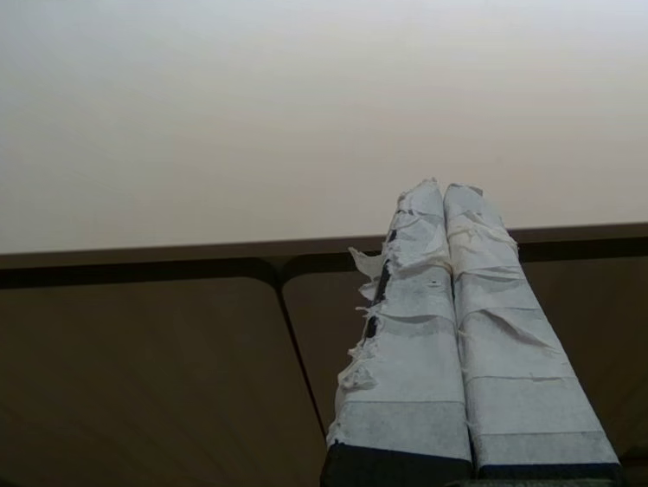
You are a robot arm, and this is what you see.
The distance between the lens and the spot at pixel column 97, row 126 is 400 millimeters.
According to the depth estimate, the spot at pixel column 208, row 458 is 708 millimeters from the camera.
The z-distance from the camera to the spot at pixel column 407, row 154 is 360 millimeters.
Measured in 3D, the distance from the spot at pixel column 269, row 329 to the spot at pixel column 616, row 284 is 247 millimeters.
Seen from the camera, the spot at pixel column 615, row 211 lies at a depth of 319 millimeters.
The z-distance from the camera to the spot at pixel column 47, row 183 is 374 millimeters.
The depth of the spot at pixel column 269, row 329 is 418 millimeters.
